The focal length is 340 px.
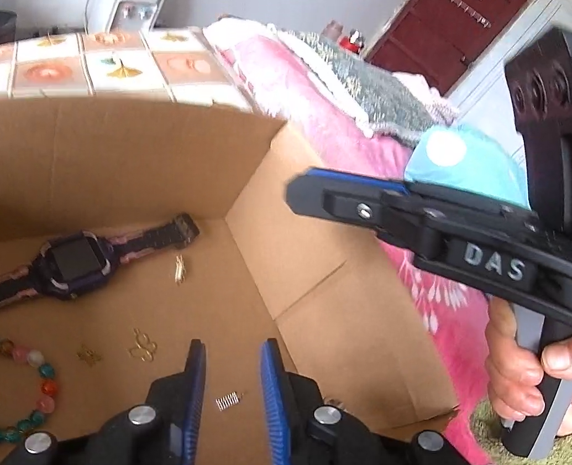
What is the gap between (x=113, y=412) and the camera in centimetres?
15.3

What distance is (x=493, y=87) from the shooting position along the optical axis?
2015 millimetres

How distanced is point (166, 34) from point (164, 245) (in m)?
0.408

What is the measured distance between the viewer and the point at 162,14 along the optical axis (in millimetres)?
1501

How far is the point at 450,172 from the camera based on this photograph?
47.6 centimetres

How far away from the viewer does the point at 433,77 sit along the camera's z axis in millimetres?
2334

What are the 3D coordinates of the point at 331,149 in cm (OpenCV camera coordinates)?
(6.5, -11.4, 45.7)

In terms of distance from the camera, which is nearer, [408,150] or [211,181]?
[211,181]

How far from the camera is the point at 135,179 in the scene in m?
0.204

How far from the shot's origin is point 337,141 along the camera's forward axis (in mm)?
465

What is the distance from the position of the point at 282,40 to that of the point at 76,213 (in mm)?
589

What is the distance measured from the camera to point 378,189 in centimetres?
13.4

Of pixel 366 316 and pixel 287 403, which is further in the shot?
pixel 366 316

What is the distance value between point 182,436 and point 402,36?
3047 mm

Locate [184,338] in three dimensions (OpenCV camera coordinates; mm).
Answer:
(-65, 69, 208)

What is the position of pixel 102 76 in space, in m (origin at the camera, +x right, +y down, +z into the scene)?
(-0.211, -0.197, 0.339)

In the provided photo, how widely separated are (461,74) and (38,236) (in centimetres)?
280.2

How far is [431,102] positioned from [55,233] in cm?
122.2

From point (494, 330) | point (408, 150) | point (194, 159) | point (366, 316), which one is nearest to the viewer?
point (494, 330)

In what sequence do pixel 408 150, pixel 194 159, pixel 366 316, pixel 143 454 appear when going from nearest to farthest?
pixel 143 454 → pixel 366 316 → pixel 194 159 → pixel 408 150

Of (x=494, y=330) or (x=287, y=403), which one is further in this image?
(x=494, y=330)

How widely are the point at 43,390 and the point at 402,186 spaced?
219 mm

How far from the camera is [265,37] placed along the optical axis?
1.876ft
